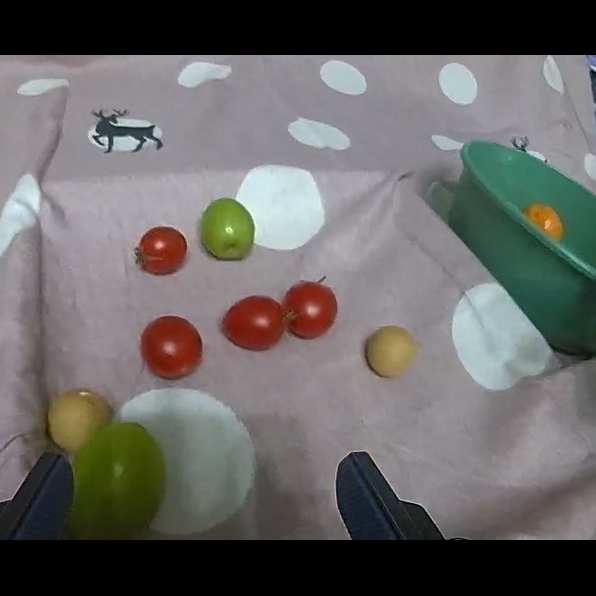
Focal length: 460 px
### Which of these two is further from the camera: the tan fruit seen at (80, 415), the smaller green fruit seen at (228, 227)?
the smaller green fruit

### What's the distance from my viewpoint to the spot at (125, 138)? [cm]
37.3cm

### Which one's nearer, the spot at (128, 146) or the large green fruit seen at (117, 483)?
the large green fruit seen at (117, 483)

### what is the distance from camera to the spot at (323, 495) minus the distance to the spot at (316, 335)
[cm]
-6.0cm

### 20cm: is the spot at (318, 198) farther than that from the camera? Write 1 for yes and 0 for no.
1

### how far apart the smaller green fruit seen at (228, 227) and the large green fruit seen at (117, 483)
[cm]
17.1cm

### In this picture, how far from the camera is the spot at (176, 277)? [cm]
26.1cm

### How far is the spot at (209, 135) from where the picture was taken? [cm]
40.4cm

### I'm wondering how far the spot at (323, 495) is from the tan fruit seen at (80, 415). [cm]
10.8cm

